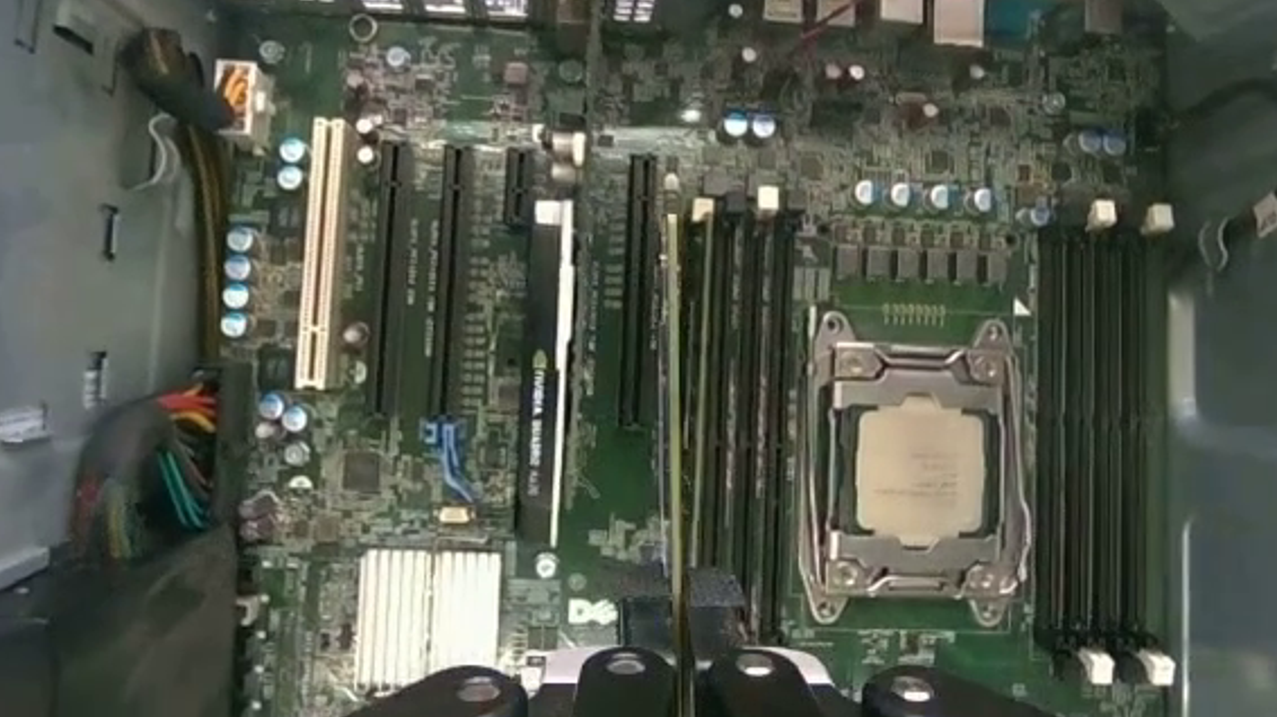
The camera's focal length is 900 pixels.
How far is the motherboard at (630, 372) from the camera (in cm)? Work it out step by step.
Actual size ~ 29.8 cm
Edge pixels: (256, 372), (1149, 372)
Size in pixels = 1149 - 256 = 893 px
Depth = focal length * actual size / size in pixels = 900 * 29.8 / 893 = 30.0 cm
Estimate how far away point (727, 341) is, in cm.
29.7
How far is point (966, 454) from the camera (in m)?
0.295
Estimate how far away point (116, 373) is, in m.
0.238
